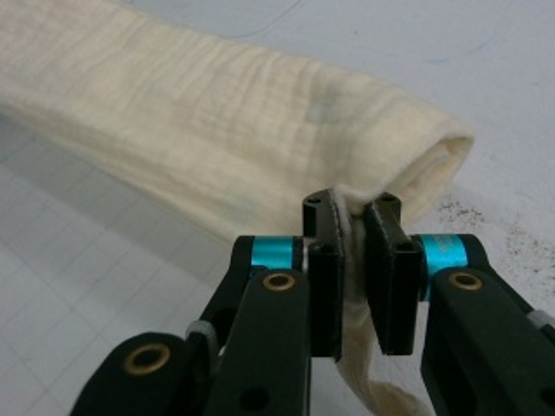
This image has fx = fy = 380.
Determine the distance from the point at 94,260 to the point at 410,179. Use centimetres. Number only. 13.8
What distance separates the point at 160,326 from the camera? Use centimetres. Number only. 14.7
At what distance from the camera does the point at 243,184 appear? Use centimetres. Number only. 11.7
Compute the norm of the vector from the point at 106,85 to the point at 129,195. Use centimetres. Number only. 5.5
